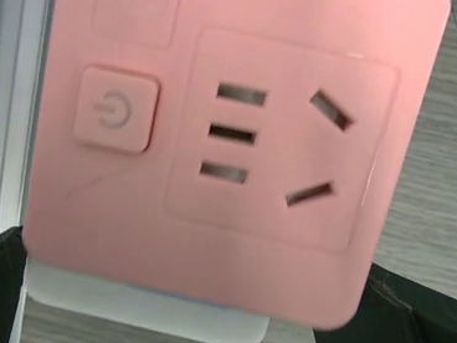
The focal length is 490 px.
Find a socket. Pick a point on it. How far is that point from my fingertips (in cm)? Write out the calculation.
Where the fingertips would meet: pixel (167, 240), depth ≈ 14.9 cm
Socket: pixel (289, 62), depth ≈ 7.2 cm
Ahead = object depth - fingertip depth = 7.2 - 14.9 = -7.7 cm
Right of the fingertips ≈ 2.0 cm
Down from the fingertips ≈ -3.6 cm
Distance = √(ahead² + right² + down²) = √((-7.7)² + 2.0² + (-3.6)²) = 8.7 cm
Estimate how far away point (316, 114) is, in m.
0.073
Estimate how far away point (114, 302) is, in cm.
14.7
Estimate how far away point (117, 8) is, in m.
0.072
